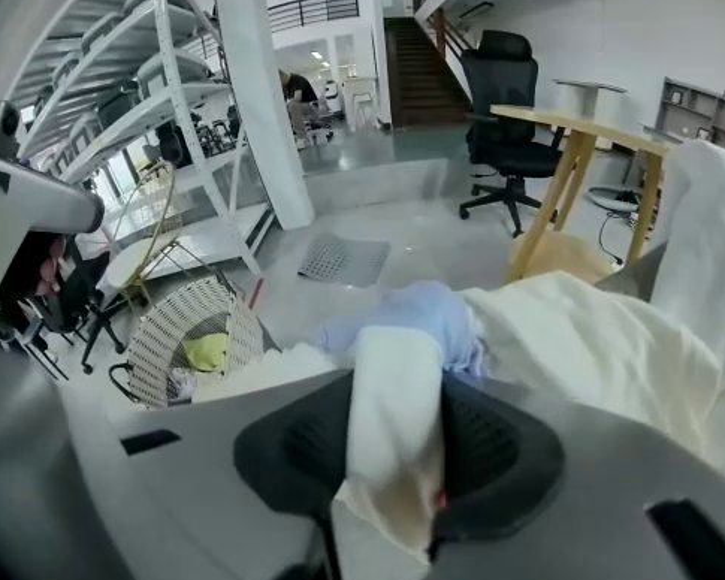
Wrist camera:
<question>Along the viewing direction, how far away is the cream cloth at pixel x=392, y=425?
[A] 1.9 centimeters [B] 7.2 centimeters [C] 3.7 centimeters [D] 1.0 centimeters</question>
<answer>[B]</answer>
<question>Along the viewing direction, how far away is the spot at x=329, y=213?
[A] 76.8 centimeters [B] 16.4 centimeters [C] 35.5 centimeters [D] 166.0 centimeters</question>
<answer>[D]</answer>
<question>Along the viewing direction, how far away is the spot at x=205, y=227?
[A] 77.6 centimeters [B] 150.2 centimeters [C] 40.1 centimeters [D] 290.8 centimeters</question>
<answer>[B]</answer>
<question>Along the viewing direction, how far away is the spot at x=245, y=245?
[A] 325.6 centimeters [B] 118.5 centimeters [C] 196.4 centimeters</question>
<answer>[B]</answer>
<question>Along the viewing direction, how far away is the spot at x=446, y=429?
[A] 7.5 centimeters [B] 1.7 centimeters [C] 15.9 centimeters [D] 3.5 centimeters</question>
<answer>[A]</answer>
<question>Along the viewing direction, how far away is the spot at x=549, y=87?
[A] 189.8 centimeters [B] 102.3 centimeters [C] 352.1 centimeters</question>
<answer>[A]</answer>
